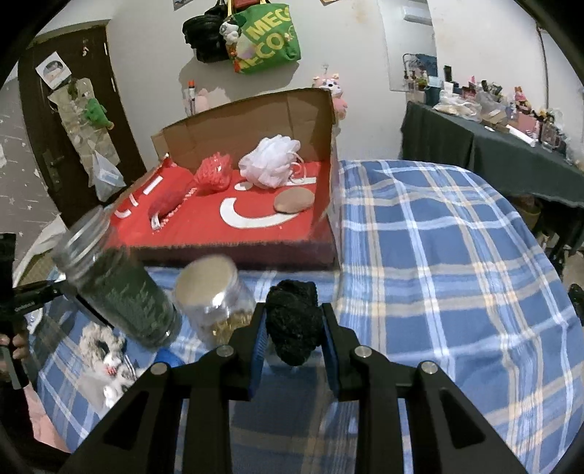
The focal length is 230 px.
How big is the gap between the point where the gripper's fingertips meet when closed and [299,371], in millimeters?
45

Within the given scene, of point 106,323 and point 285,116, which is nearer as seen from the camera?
point 106,323

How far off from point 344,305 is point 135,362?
0.20 metres

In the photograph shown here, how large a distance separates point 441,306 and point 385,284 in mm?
55

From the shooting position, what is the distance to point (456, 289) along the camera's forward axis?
160mm

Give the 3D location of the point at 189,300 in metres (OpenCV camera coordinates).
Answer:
(-0.053, 0.024, 0.104)

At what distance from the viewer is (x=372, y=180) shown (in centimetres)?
29.9

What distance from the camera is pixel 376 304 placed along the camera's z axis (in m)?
0.17

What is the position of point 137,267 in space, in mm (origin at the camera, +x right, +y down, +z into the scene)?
(-120, 11, 143)

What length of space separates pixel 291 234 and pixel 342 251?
6.2 centimetres

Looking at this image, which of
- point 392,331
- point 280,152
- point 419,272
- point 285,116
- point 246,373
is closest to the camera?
point 246,373

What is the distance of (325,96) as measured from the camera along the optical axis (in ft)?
0.95

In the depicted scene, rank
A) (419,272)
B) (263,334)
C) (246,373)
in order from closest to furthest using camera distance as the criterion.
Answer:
(246,373)
(263,334)
(419,272)

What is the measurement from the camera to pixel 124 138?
111.5 centimetres

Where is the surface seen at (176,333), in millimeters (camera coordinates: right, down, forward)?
(-106, 72, 174)

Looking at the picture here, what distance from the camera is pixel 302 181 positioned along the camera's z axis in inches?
13.21

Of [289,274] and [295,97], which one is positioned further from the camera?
[295,97]

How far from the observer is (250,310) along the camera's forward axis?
0.13 m

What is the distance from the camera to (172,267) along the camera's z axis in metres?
0.24

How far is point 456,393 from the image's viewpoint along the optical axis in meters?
0.05

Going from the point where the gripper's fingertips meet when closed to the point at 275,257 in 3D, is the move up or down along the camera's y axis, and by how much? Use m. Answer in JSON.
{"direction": "up", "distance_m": 0.033}

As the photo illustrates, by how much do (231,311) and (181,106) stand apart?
1496mm

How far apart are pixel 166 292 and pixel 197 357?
89 mm

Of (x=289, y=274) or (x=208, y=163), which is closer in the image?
(x=289, y=274)

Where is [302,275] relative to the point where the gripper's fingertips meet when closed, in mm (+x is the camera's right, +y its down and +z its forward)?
(7, -16, 72)

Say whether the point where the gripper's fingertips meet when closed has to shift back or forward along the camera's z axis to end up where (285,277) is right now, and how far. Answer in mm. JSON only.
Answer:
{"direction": "forward", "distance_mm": 73}

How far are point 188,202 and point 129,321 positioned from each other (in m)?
0.27
